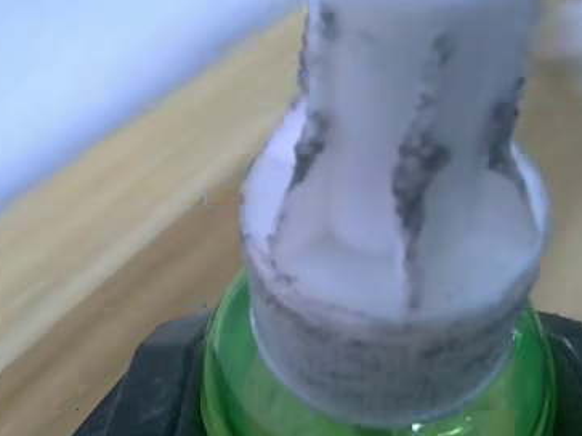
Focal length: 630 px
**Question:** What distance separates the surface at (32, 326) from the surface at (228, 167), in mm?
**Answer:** About 100 mm.

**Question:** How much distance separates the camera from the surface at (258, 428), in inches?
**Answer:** 2.5 in from the camera.

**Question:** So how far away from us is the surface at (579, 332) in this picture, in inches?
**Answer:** It's roughly 3.0 in from the lens.

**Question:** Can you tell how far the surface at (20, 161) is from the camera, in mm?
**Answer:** The depth is 257 mm.

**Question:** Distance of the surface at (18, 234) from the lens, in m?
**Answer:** The depth is 0.237 m.

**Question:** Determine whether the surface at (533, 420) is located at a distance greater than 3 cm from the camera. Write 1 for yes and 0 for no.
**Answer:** 1

